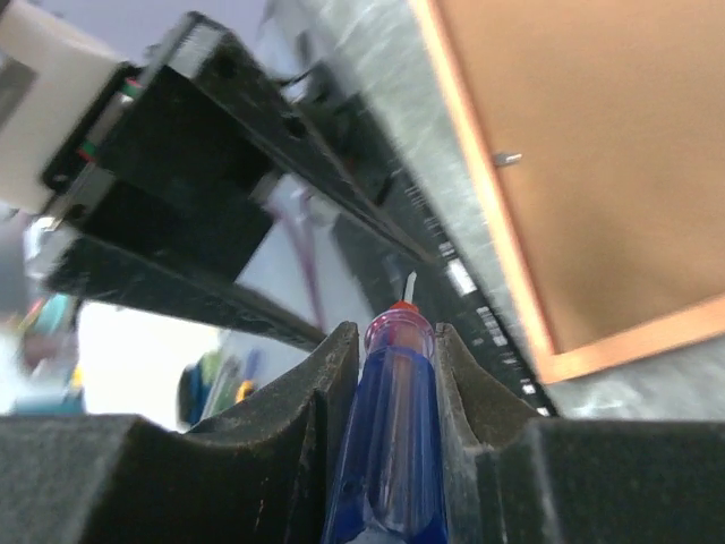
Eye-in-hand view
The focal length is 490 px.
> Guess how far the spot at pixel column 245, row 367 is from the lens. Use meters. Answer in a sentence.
The range from the camera to the spot at pixel column 245, row 367 is 0.807 m.
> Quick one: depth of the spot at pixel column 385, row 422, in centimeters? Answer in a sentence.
Along the camera's viewing axis, the spot at pixel column 385, row 422 is 10.7 cm out.
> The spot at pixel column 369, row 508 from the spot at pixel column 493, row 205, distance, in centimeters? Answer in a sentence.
The vector from the spot at pixel column 369, row 508 to the spot at pixel column 493, row 205 has a length of 24.5 cm.
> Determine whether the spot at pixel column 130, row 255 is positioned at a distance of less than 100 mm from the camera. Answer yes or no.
no
